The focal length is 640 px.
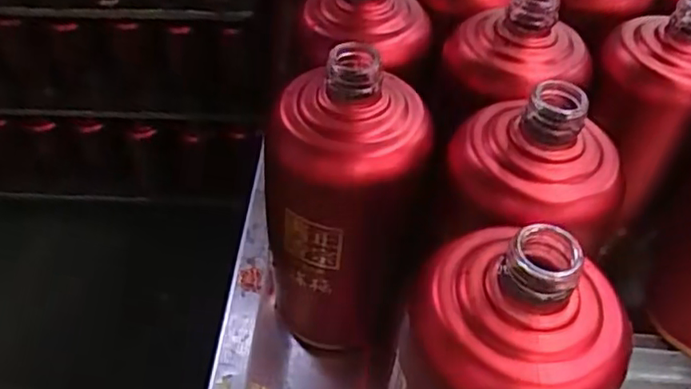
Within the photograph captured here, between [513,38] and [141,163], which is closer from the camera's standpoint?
[513,38]

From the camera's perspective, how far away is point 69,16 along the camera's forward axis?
1.02m

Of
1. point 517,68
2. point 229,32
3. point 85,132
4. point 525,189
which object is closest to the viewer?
point 525,189

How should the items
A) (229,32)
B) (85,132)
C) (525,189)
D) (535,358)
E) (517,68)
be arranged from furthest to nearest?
(85,132) → (229,32) → (517,68) → (525,189) → (535,358)

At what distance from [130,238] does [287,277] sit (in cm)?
99.3

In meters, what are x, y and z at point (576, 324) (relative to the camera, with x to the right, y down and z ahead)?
(0.079, 0.045, 0.218)

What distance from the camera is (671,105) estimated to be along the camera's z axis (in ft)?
1.15

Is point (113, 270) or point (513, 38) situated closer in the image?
point (513, 38)

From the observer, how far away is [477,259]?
9.30 inches

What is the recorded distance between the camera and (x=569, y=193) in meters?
0.28

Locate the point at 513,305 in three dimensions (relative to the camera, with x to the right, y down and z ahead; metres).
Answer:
(0.059, 0.039, 0.221)

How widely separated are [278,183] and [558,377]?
152mm

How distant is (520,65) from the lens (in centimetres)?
33.2

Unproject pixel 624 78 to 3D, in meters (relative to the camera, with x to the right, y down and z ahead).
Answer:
(0.161, -0.067, 0.368)

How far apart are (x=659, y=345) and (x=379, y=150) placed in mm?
235

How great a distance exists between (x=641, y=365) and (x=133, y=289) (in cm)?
107.8

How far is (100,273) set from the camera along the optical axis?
1.26m

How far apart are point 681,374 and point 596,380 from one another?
0.21m

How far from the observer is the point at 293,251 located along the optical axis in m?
0.33

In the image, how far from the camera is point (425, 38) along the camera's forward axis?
364 millimetres

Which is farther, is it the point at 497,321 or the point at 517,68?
the point at 517,68

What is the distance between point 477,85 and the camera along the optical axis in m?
0.35

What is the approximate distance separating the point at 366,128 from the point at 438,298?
88 millimetres
